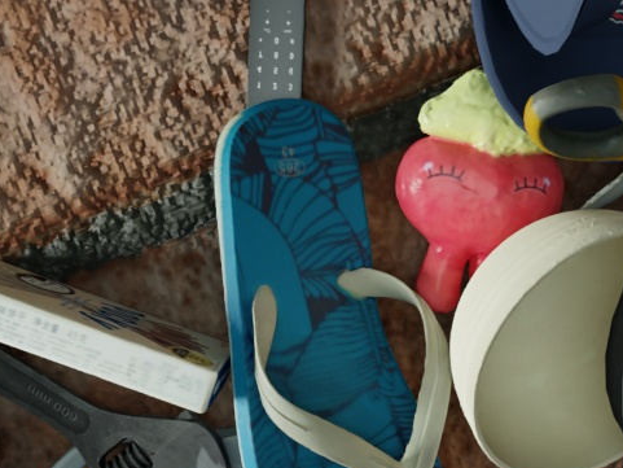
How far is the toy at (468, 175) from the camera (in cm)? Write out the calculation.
Opposite edges: (416, 290), (555, 159)
Real size ≈ 10.3 cm
Apparent size = √((555 − 416)² + (290 − 159)²) = 191 px
Focal length ≈ 1190 px
Distance from the camera = focal length × real size ÷ apparent size = 1190 × 10.3 ÷ 191 = 64.2 cm
